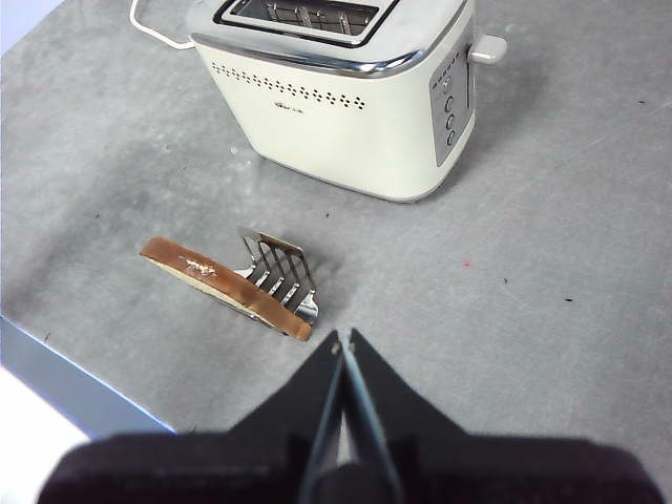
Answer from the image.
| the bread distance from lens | 33.6 centimeters |
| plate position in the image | plate not visible |
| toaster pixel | (348, 116) |
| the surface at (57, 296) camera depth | 54.2 centimeters |
